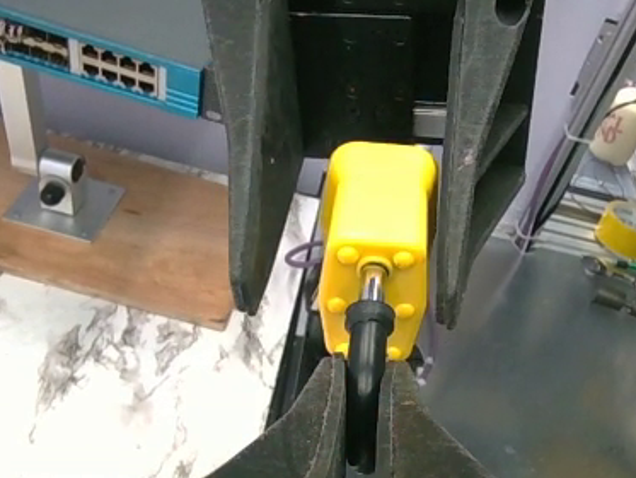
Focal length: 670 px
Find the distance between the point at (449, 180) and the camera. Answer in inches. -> 6
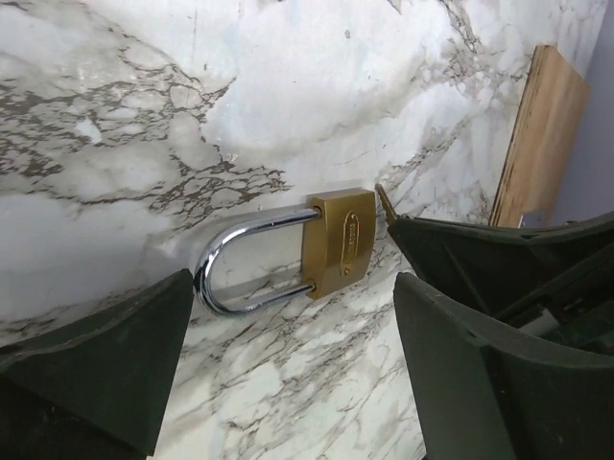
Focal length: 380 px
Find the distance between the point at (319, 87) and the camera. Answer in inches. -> 7
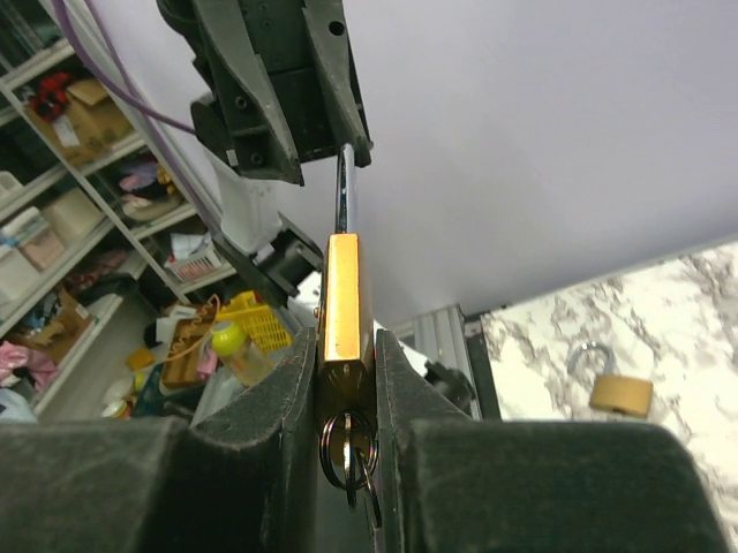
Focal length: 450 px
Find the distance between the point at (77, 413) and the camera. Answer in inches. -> 87
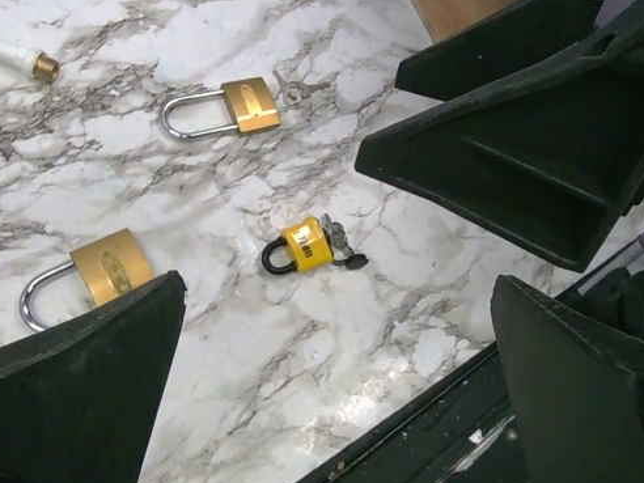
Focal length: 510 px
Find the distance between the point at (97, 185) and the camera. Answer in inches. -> 19
